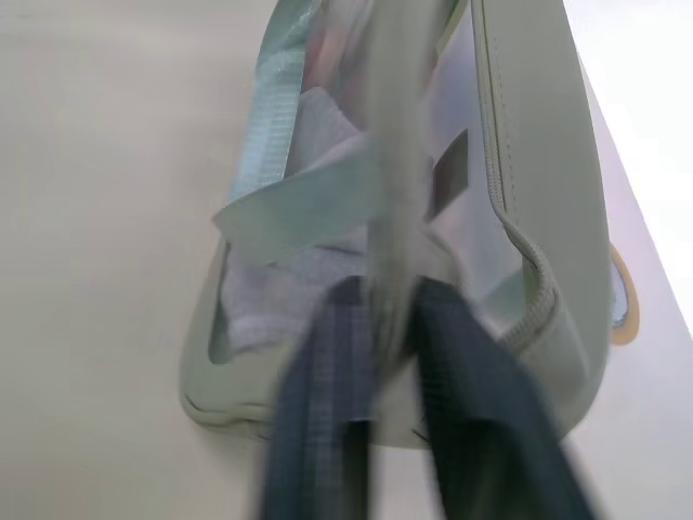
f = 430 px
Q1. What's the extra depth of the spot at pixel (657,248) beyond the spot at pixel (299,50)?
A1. I'd say 11.7 in.

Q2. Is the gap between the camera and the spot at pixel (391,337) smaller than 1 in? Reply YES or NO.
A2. NO

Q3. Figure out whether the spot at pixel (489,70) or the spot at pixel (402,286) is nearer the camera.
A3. The spot at pixel (402,286), by the look of it.

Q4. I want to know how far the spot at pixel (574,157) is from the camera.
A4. Somewhere near 4.7 in.

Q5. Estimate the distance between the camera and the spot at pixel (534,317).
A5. The depth is 3.6 in.

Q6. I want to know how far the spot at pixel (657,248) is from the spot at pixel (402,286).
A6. Roughly 21.7 in in a straight line.

